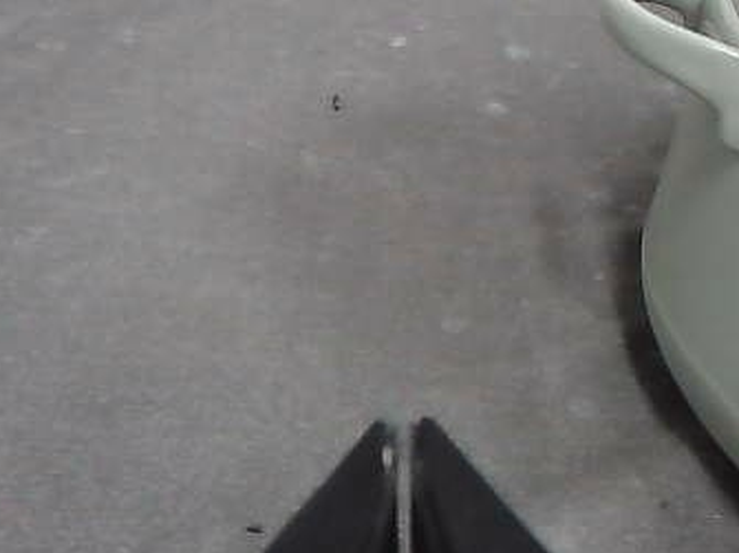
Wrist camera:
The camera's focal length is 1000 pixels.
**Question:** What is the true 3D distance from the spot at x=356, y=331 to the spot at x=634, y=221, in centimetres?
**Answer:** approx 13.9 centimeters

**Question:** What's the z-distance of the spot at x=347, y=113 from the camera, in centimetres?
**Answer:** It's 46.1 centimeters away.

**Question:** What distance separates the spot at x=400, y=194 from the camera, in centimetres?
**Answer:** It's about 40.5 centimeters away.

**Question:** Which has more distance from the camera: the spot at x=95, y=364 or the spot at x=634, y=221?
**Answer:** The spot at x=634, y=221, by depth.

